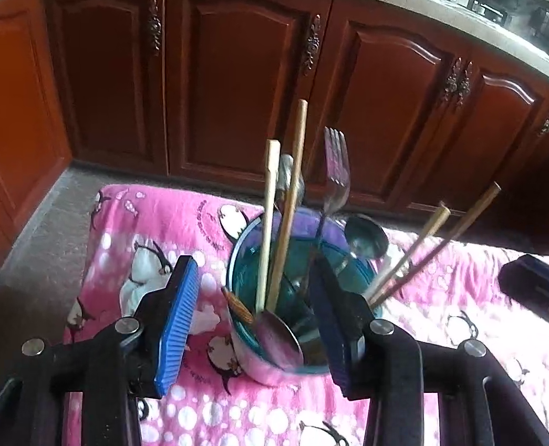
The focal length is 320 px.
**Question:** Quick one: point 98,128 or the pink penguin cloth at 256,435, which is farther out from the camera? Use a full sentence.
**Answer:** Comparing point 98,128 and the pink penguin cloth at 256,435, the more distant object is point 98,128.

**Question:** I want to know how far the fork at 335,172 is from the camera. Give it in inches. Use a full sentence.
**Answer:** The fork at 335,172 has a depth from the camera of 9.4 in.

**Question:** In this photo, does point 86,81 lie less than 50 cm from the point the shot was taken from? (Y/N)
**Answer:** N.

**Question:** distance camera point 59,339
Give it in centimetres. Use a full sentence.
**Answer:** The estimated depth of point 59,339 from the camera is 69.3 cm.

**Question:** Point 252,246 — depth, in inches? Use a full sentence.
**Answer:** From the viewpoint of this photo, point 252,246 is 9.4 in away.

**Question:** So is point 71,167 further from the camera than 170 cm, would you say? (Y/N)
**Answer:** N.

